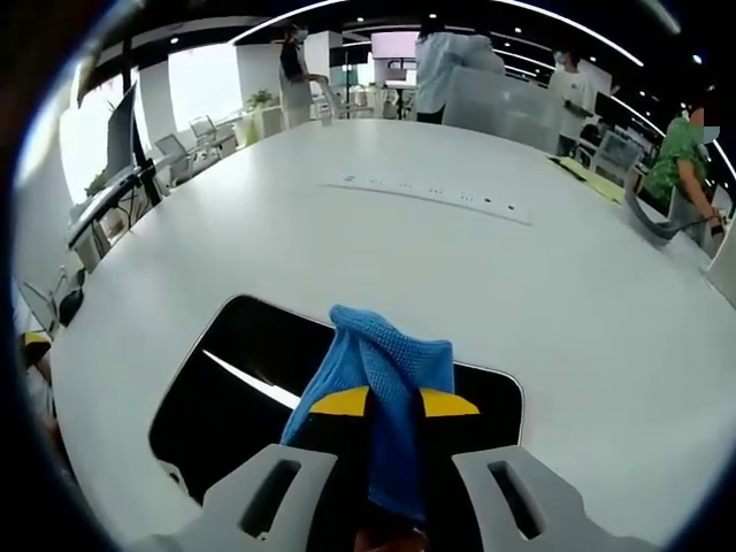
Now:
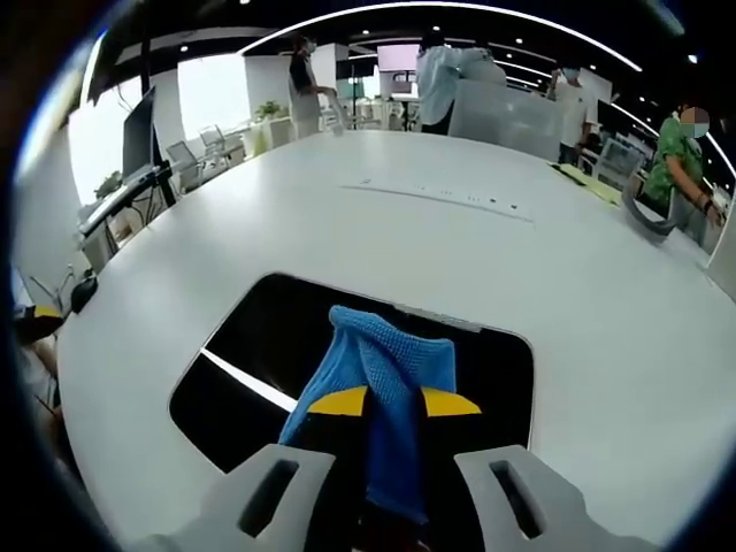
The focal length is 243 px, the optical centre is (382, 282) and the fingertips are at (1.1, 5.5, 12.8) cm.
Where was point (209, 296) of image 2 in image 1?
[194, 298]
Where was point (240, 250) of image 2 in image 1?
[226, 253]
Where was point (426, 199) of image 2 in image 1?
[416, 199]
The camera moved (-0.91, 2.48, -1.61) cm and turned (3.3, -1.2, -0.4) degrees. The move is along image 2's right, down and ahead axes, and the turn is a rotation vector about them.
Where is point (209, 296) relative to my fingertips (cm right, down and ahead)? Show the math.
Match in image 1: (194, 298)
Lens distortion: too large to triangulate
Depth ≈ 19.2 cm
Right of the camera ≈ -16.8 cm
Down from the camera ≈ 1.4 cm
Offset = (right, down, depth) − fingertips = (-16.8, 1.4, 19.2) − (1.1, 5.5, 12.8) = (-17.9, -4.1, 6.4) cm
Would the fingertips close on that exact spot? no
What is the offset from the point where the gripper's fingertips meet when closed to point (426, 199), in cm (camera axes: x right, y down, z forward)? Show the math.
Match in image 1: (416, 199)
Lens distortion: too large to triangulate
Depth ≈ 32.0 cm
Right of the camera ≈ 6.1 cm
Down from the camera ≈ -11.5 cm
Offset = (right, down, depth) − fingertips = (6.1, -11.5, 32.0) − (1.1, 5.5, 12.8) = (5.0, -17.0, 19.2) cm
Would the fingertips close on that exact spot? no
